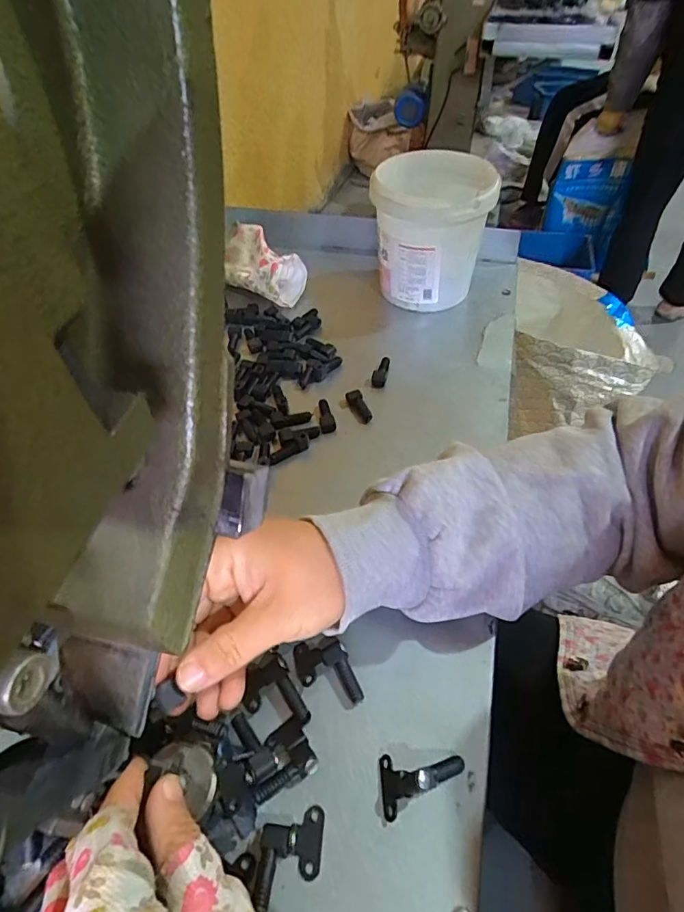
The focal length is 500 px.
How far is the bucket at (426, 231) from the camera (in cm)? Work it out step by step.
Opposite edges: (433, 149), (433, 312)
True size ≈ 17.9 cm
Size in the image = 312 − 149 = 163 px
Depth = focal length × true size ÷ size in the image = 500 × 17.9 ÷ 163 = 54.9 cm
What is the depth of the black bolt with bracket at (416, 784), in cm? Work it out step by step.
Opposite edges: (378, 769), (464, 769)
True size ≈ 4.4 cm
Size in the image = 464 − 378 = 86 px
Depth = focal length × true size ÷ size in the image = 500 × 4.4 ÷ 86 = 25.6 cm
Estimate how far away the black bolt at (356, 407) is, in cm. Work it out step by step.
Opposite edges: (350, 391), (367, 424)
True size ≈ 3.4 cm
Size in the image = √((367 − 350)² + (424 − 391)²) = 37 px
Depth = focal length × true size ÷ size in the image = 500 × 3.4 ÷ 37 = 45.9 cm
